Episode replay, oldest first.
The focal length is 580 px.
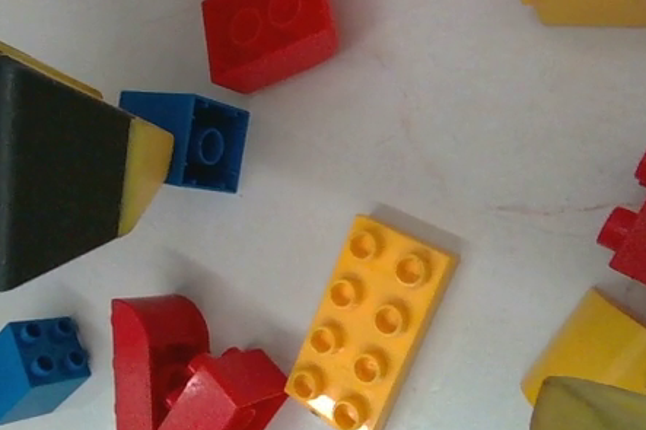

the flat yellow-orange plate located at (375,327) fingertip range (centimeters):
8
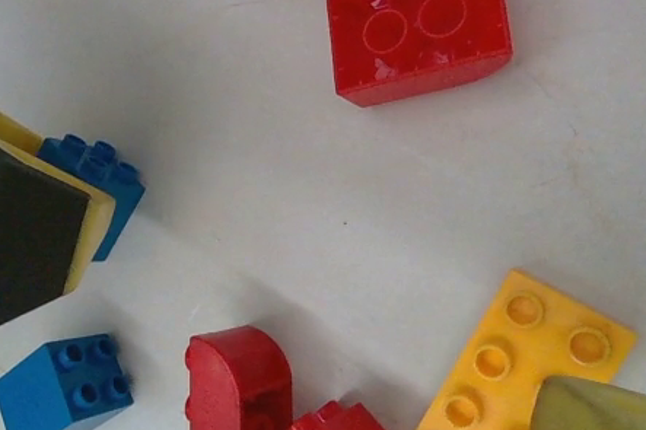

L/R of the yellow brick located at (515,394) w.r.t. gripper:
right
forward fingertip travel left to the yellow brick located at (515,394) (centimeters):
4
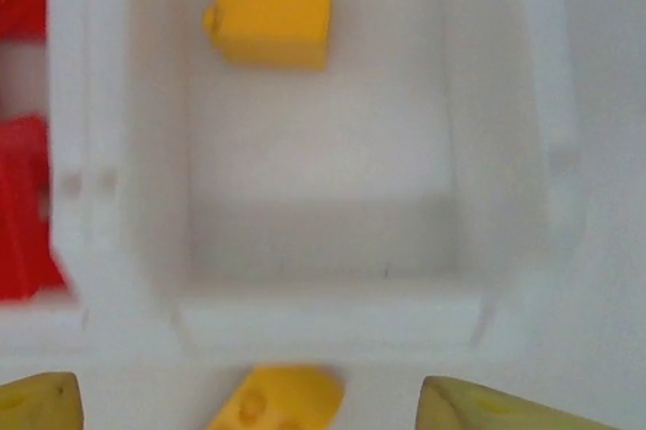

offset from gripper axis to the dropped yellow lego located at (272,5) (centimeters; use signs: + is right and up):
+1, +4
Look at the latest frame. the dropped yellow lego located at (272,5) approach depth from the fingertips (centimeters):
13
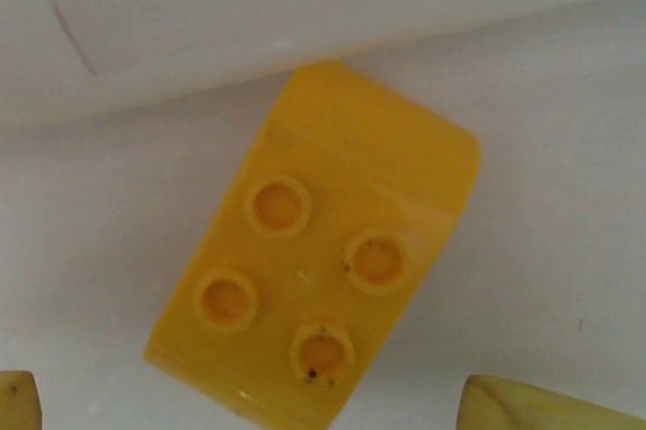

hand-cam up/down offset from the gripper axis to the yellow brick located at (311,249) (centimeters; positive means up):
+3
